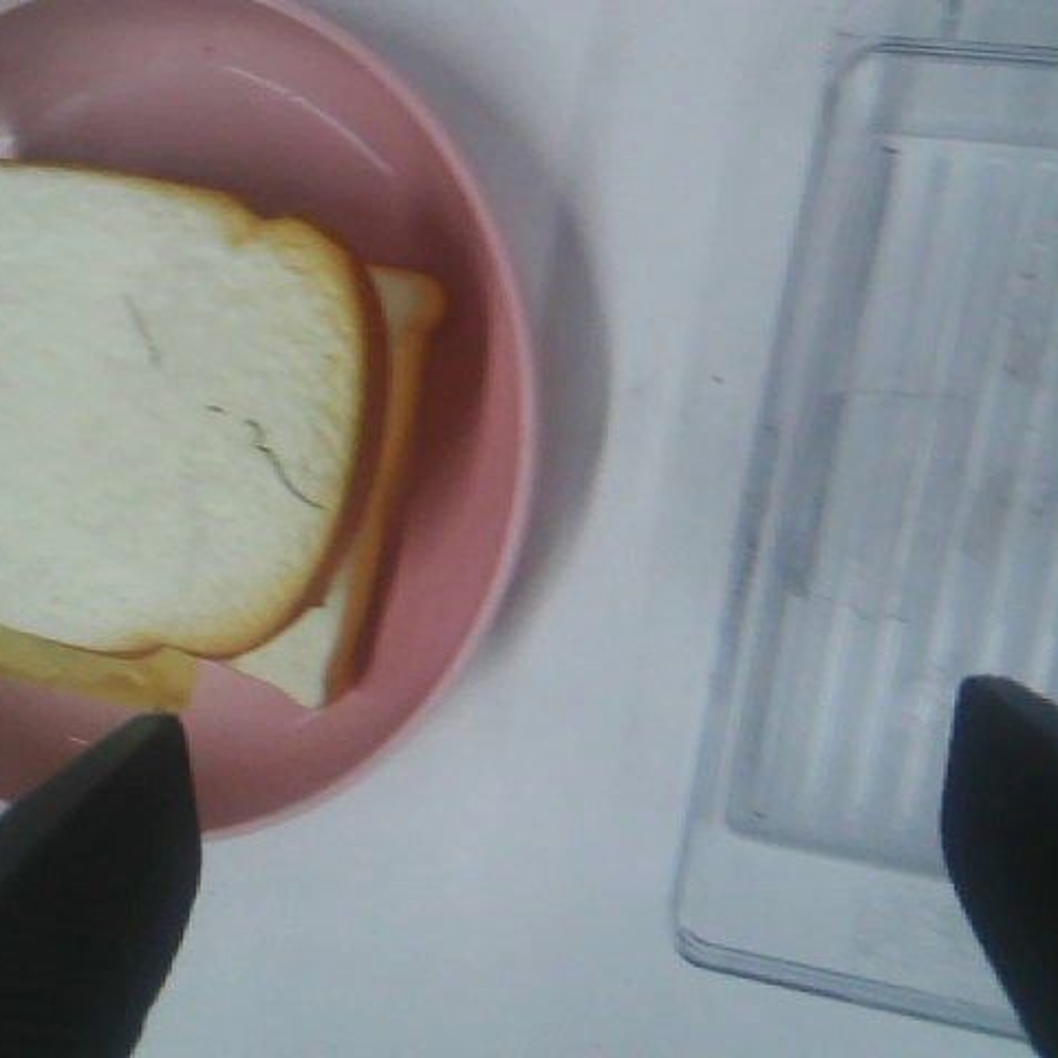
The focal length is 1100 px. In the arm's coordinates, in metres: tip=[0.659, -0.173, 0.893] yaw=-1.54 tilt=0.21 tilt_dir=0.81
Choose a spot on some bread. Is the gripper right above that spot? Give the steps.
Bread: at (111, 373)
Spot straight below the gripper: (628, 485)
Error right in the picture ≈ -0.108 m
Error up in the picture ≈ 0.029 m
Picture right, in the arm's axes = (cos(yaw), sin(yaw)) = (cos(-1.54), sin(-1.54)) = (0.031, -1.000)
Picture up, in the arm's axes = (-sin(yaw), cos(yaw)) = (1.000, 0.031)
Move = error right · picture right + error up · picture up = -0.108 · (0.031, -1.000) + 0.029 · (1.000, 0.031) = (0.026, 0.109) m
New position = tip + move = (0.659, -0.173) + (0.026, 0.109) = (0.685, -0.064) m
Distance to move = √(0.026² + 0.109²) = 0.112 m
Lined up (within 0.02 m)? 0.112 ≥ 0.02, so no
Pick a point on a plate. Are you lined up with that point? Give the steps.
Plate: at (243, 98)
Spot straight below the gripper: (628, 485)
Error right in the picture ≈ -0.097 m
Error up in the picture ≈ 0.091 m
Picture right, in the arm's axes = (cos(yaw), sin(yaw)) = (cos(-1.54), sin(-1.54)) = (0.031, -1.000)
Picture up, in the arm's axes = (-sin(yaw), cos(yaw)) = (1.000, 0.031)
Move = error right · picture right + error up · picture up = -0.097 · (0.031, -1.000) + 0.091 · (1.000, 0.031) = (0.088, 0.100) m
New position = tip + move = (0.659, -0.173) + (0.088, 0.100) = (0.747, -0.073) m
Distance to move = √(0.088² + 0.100²) = 0.133 m
Lined up (within 0.02 m)? 0.133 ≥ 0.02, so no
